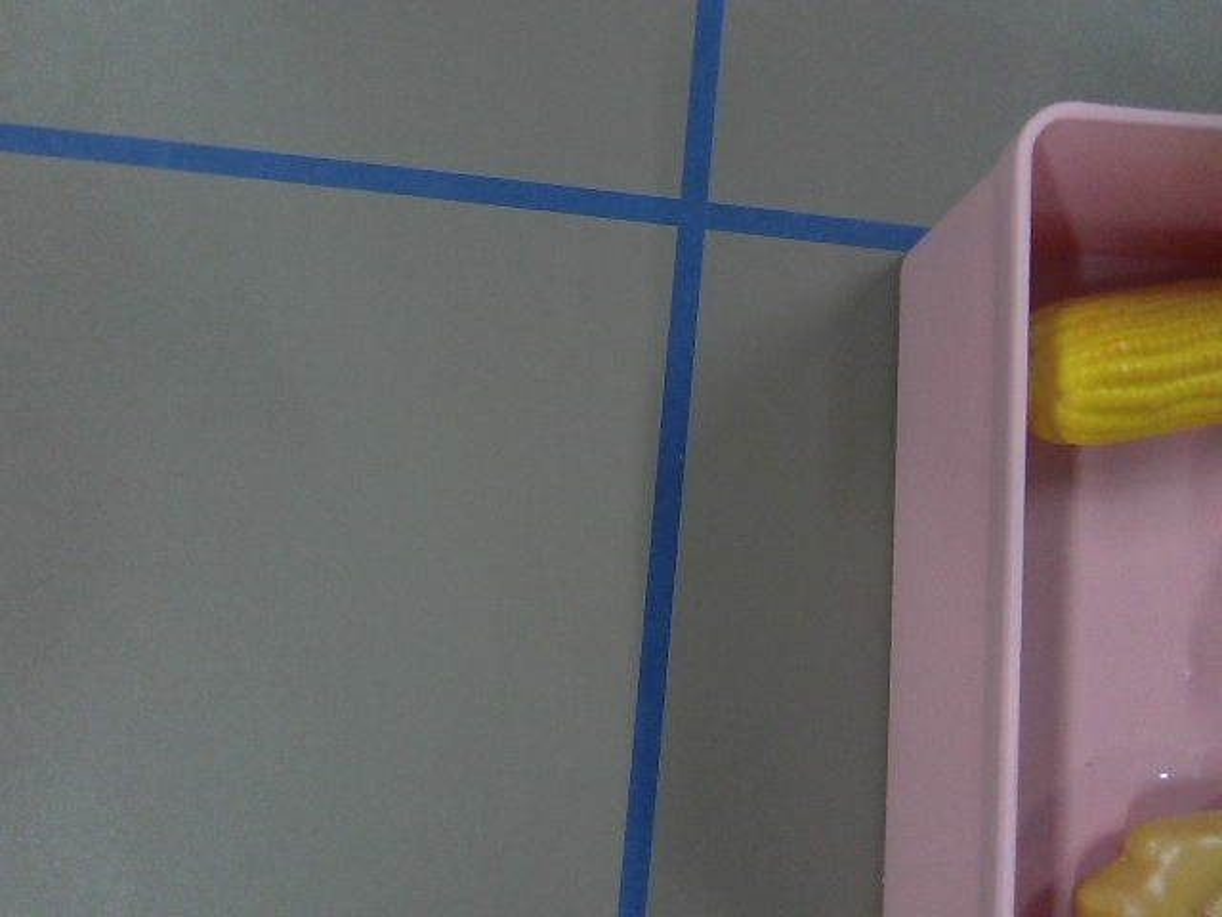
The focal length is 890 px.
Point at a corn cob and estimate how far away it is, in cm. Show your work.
Pixel: (1127, 363)
Endpoints: (1118, 292), (1135, 438)
Span in the image = √((1135 − 1118)² + (438 − 292)²) = 147 px
Physical span ≈ 4.9 cm
Depth = focal length × physical span ÷ span in the image = 890 × 4.9 ÷ 147 = 29.7 cm
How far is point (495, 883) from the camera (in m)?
0.32
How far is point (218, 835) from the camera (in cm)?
31.2
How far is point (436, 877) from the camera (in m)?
0.32
